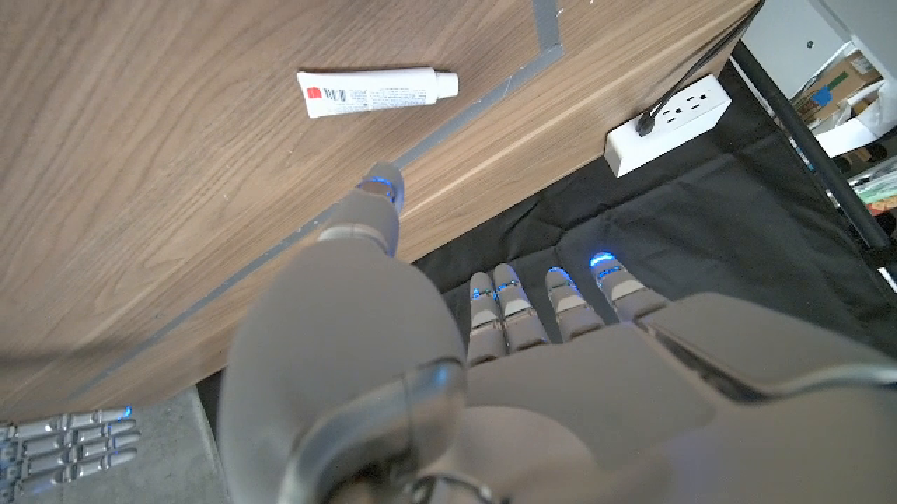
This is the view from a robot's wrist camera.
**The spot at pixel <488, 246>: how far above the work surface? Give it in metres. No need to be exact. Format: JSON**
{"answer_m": 0.02}

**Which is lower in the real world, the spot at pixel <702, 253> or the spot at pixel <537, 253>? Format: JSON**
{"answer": "spot at pixel <537, 253>"}

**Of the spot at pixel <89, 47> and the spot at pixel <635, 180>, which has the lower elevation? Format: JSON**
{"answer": "spot at pixel <89, 47>"}

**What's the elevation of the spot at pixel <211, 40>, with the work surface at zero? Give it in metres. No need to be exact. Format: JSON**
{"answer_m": 0.00}

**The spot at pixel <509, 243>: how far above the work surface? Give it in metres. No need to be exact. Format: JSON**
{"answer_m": 0.03}

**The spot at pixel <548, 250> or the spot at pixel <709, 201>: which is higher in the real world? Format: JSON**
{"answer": "spot at pixel <709, 201>"}

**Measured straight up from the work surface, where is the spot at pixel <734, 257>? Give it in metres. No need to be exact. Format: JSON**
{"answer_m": 0.22}

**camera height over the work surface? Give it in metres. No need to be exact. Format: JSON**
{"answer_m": 0.21}

